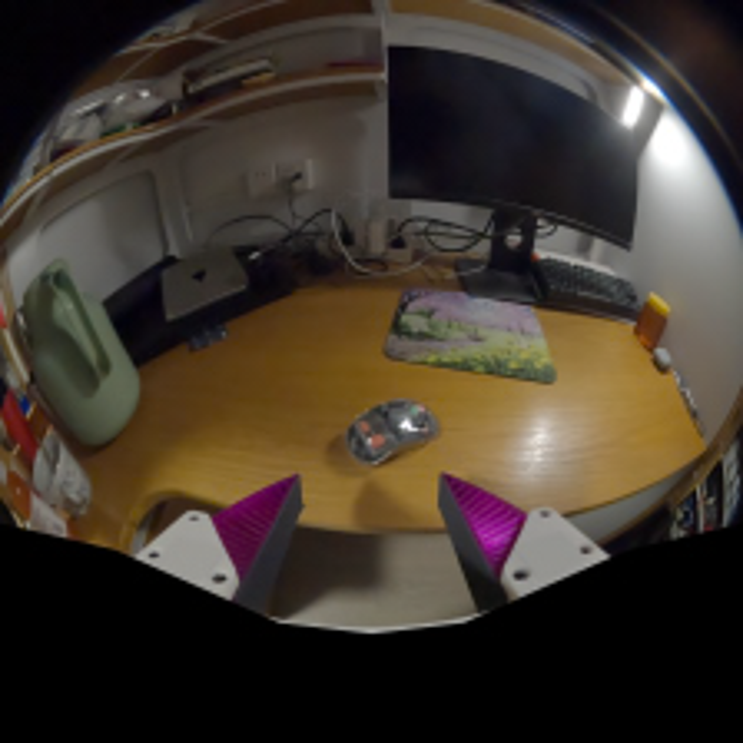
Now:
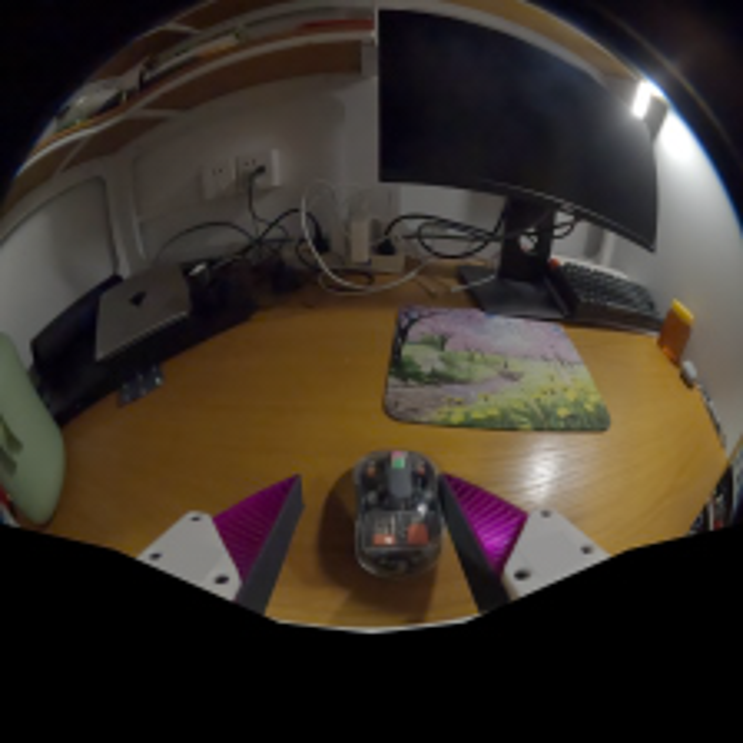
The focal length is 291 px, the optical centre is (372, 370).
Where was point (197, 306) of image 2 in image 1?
[253, 283]
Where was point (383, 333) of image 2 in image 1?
[389, 306]
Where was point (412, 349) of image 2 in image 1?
[408, 317]
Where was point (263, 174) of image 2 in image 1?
[300, 179]
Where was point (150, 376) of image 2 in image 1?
[216, 331]
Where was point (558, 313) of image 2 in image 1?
[533, 298]
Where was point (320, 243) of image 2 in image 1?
[346, 237]
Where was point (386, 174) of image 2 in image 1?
[394, 189]
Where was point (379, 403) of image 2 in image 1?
[380, 348]
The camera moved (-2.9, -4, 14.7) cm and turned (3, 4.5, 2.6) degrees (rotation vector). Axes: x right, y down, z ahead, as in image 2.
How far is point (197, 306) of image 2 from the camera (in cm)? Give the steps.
Same point in image 1: (253, 283)
Lens distortion: too large to triangulate
Depth by eye ≈ 35.0 cm
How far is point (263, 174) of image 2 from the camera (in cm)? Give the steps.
Same point in image 1: (300, 179)
Lens distortion: too large to triangulate
Depth by eye ≈ 45.5 cm
